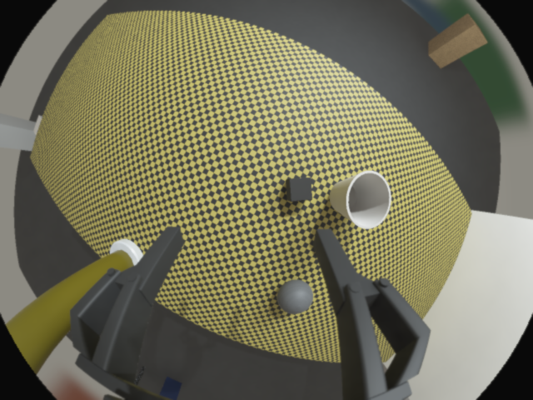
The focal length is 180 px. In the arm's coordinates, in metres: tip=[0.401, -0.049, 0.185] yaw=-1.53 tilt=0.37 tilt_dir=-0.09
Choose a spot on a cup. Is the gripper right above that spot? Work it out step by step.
Cup: pixel (362, 198)
Going straight down, the gripper lands at: (252, 206)
Gap right in the image ~ 0.188 m
Gap up in the image ~ 0.014 m
Image right, in the arm's axes = (cos(yaw), sin(yaw)) = (cos(-1.53), sin(-1.53)) = (0.041, -0.999)
Image up, in the arm's axes = (-sin(yaw), cos(yaw)) = (0.999, 0.041)
Move = gap right * image right + gap up * image up = 0.188 * (0.041, -0.999) + 0.014 * (0.999, 0.041) = (0.022, -0.187) m
Goal = tip + move = (0.401, -0.049) + (0.022, -0.187) = (0.423, -0.236) m
Distance to move = sqrt(0.022**2 + (-0.187)**2) = 0.188 m
Lined up (within 0.02 m)? 0.188 >= 0.02, so no
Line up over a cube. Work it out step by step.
Cube: pixel (299, 189)
Going straight down, the gripper lands at: (252, 206)
Gap right in the image ~ 0.069 m
Gap up in the image ~ 0.028 m
Image right, in the arm's axes = (cos(yaw), sin(yaw)) = (cos(-1.53), sin(-1.53)) = (0.041, -0.999)
Image up, in the arm's axes = (-sin(yaw), cos(yaw)) = (0.999, 0.041)
Move = gap right * image right + gap up * image up = 0.069 * (0.041, -0.999) + 0.028 * (0.999, 0.041) = (0.031, -0.068) m
Goal = tip + move = (0.401, -0.049) + (0.031, -0.068) = (0.432, -0.117) m
Distance to move = sqrt(0.031**2 + (-0.068)**2) = 0.075 m
Lined up already (within 0.02 m)? 0.075 >= 0.02, so no
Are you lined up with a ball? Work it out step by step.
Ball: pixel (295, 297)
Going straight down, the gripper lands at: (252, 206)
Gap right in the image ~ 0.065 m
Gap up in the image ~ -0.137 m
Image right, in the arm's axes = (cos(yaw), sin(yaw)) = (cos(-1.53), sin(-1.53)) = (0.041, -0.999)
Image up, in the arm's axes = (-sin(yaw), cos(yaw)) = (0.999, 0.041)
Move = gap right * image right + gap up * image up = 0.065 * (0.041, -0.999) + (-0.137) * (0.999, 0.041) = (-0.134, -0.071) m
Goal = tip + move = (0.401, -0.049) + (-0.134, -0.071) = (0.267, -0.120) m
Distance to move = sqrt((-0.134)**2 + (-0.071)**2) = 0.152 m
Lined up (within 0.02 m)? 0.152 >= 0.02, so no
